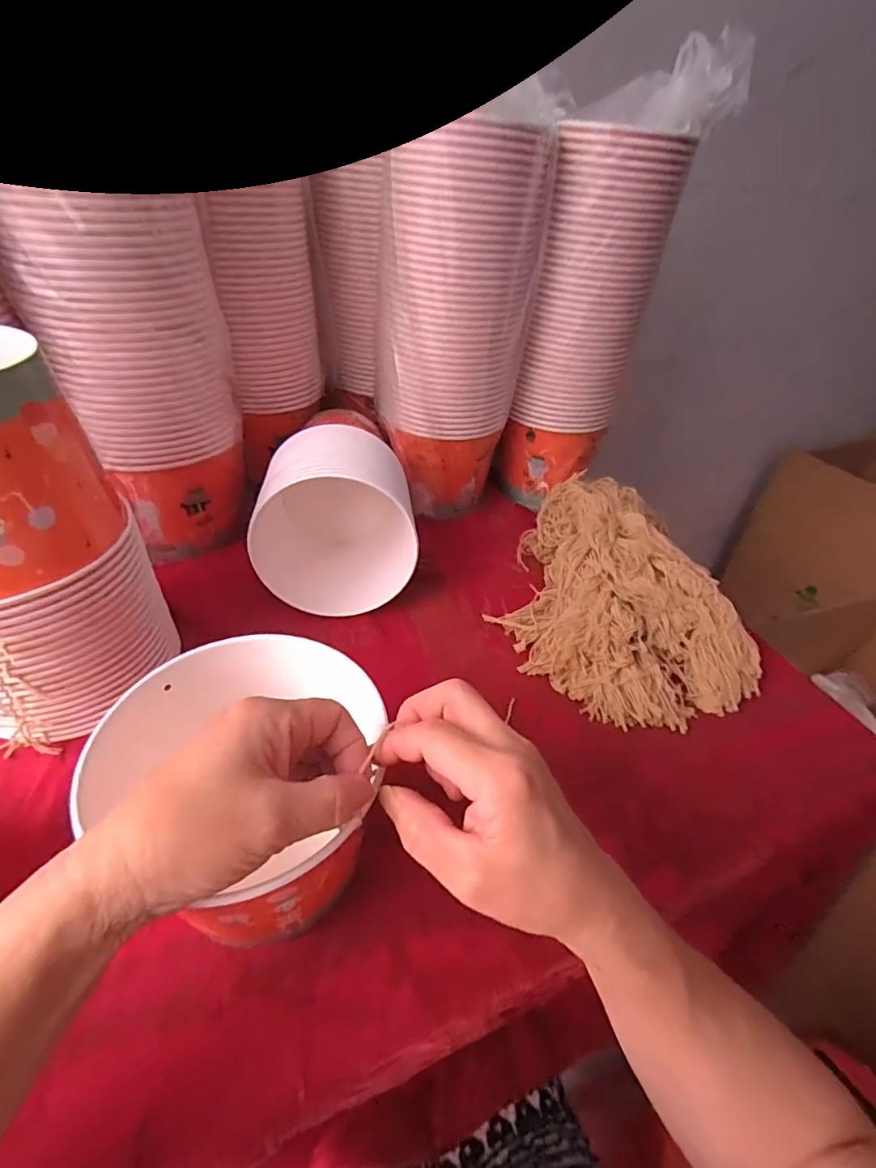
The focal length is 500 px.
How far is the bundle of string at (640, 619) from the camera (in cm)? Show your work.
Edges: (546, 495), (738, 709)
Real span ≈ 32.5 cm
Apparent span = √((738 − 546)² + (709 − 495)²) = 288 px
Depth = focal length × real span ÷ apparent span = 500 × 32.5 ÷ 288 = 56.4 cm
